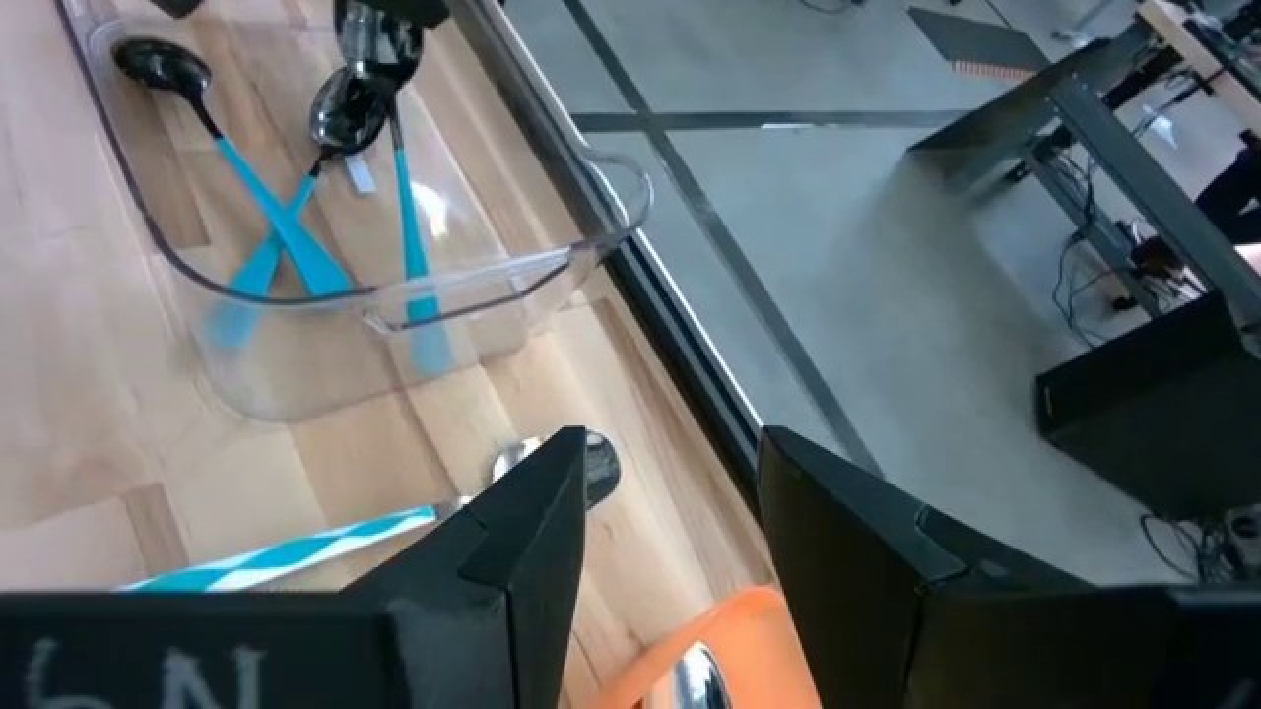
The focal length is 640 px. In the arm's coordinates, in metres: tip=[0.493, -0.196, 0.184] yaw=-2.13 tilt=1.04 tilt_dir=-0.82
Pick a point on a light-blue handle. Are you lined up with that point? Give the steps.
Light-blue handle: at (233, 327)
Spot straight below the gripper: (467, 651)
Error right in the image ≈ -0.116 m
Error up in the image ≈ 0.113 m
Image right, in the arm's axes = (cos(yaw), sin(yaw)) = (cos(-2.13), sin(-2.13)) = (-0.531, -0.848)
Image up, in the arm's axes = (-sin(yaw), cos(yaw)) = (0.848, -0.531)
Move = error right × image right + error up × image up = -0.116 × (-0.531, -0.848) + 0.113 × (0.848, -0.531) = (0.157, 0.038) m
Target = tip + move = (0.493, -0.196) + (0.157, 0.038) = (0.650, -0.158) m
Length of the move = √(0.157² + 0.038²) = 0.162 m
Lined up (within 0.02 m)? 0.162 ≥ 0.02, so no
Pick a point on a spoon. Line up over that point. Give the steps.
Spoon: at (160, 65)
Spot straight below the gripper: (467, 651)
Error right in the image ≈ -0.183 m
Error up in the image ≈ 0.229 m
Image right, in the arm's axes = (cos(yaw), sin(yaw)) = (cos(-2.13), sin(-2.13)) = (-0.531, -0.848)
Image up, in the arm's axes = (-sin(yaw), cos(yaw)) = (0.848, -0.531)
Move = error right × image right + error up × image up = -0.183 × (-0.531, -0.848) + 0.229 × (0.848, -0.531) = (0.291, 0.034) m
Target = tip + move = (0.493, -0.196) + (0.291, 0.034) = (0.784, -0.162) m
Length of the move = √(0.291² + 0.034²) = 0.293 m
Lined up before moving (within 0.02 m)? 0.293 ≥ 0.02, so no
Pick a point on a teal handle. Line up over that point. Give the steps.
Teal handle: at (430, 345)
Spot straight below the gripper: (467, 651)
Error right in the image ≈ -0.037 m
Error up in the image ≈ 0.127 m
Image right, in the arm's axes = (cos(yaw), sin(yaw)) = (cos(-2.13), sin(-2.13)) = (-0.531, -0.848)
Image up, in the arm's axes = (-sin(yaw), cos(yaw)) = (0.848, -0.531)
Move = error right × image right + error up × image up = -0.037 × (-0.531, -0.848) + 0.127 × (0.848, -0.531) = (0.127, -0.036) m
Target = tip + move = (0.493, -0.196) + (0.127, -0.036) = (0.620, -0.232) m
Length of the move = √(0.127² + (-0.036)²) = 0.132 m
Lined up before moving (within 0.02 m)? 0.132 ≥ 0.02, so no
